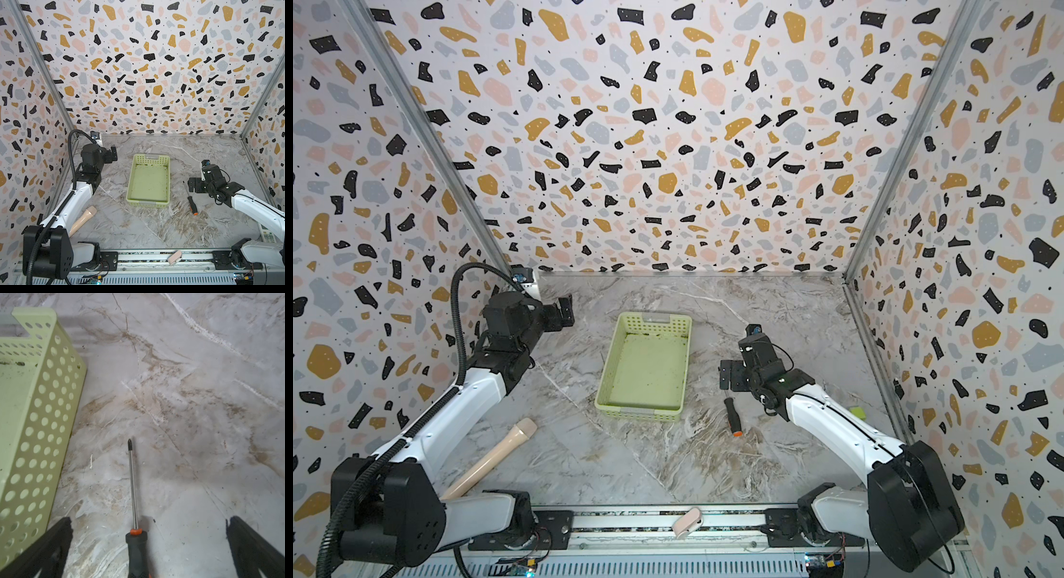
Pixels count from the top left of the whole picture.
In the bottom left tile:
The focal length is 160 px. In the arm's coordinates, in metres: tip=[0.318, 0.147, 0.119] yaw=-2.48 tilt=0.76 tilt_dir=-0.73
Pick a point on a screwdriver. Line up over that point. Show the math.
Screwdriver: at (135, 549)
Where the gripper would land: (165, 505)
Gap right in the image ≈ -0.032 m
Gap up in the image ≈ -0.041 m
Image right, in the arm's axes = (cos(yaw), sin(yaw)) = (cos(-2.48), sin(-2.48)) = (-0.789, -0.614)
Image up, in the arm's axes = (-sin(yaw), cos(yaw)) = (0.614, -0.789)
Move = gap right × image right + gap up × image up = -0.032 × (-0.789, -0.614) + (-0.041) × (0.614, -0.789) = (0.000, 0.052) m
New position = tip + move = (0.318, 0.147) + (0.000, 0.052) = (0.318, 0.199) m
Distance to move = √(0.000² + 0.052²) = 0.052 m
Already lined up (within 0.02 m)? 0.052 ≥ 0.02, so no
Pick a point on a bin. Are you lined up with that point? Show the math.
Bin: at (36, 440)
Where the gripper would land: (165, 505)
Gap right in the image ≈ -0.134 m
Gap up in the image ≈ 0.064 m
Image right, in the arm's axes = (cos(yaw), sin(yaw)) = (cos(-2.48), sin(-2.48)) = (-0.789, -0.614)
Image up, in the arm's axes = (-sin(yaw), cos(yaw)) = (0.614, -0.789)
Move = gap right × image right + gap up × image up = -0.134 × (-0.789, -0.614) + 0.064 × (0.614, -0.789) = (0.145, 0.032) m
New position = tip + move = (0.318, 0.147) + (0.145, 0.032) = (0.463, 0.179) m
Distance to move = √(0.145² + 0.032²) = 0.148 m
Lined up (within 0.02 m)? 0.148 ≥ 0.02, so no
